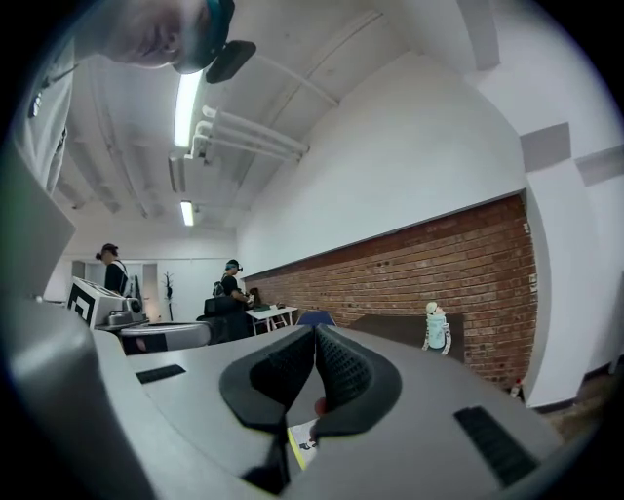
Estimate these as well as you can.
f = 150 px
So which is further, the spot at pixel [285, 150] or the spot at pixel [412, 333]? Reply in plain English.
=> Between the spot at pixel [412, 333] and the spot at pixel [285, 150], the one that lies farther from the camera is the spot at pixel [285, 150].
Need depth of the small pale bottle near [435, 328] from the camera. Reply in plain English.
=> From where the picture was taken, the small pale bottle near [435, 328] is about 1.8 ft away.
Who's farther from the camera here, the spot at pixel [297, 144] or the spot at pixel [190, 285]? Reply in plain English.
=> Out of the spot at pixel [297, 144] and the spot at pixel [190, 285], the one further from the camera is the spot at pixel [190, 285].
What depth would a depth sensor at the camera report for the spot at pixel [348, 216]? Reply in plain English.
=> The distance from the camera to the spot at pixel [348, 216] comes out to 4.6 ft.
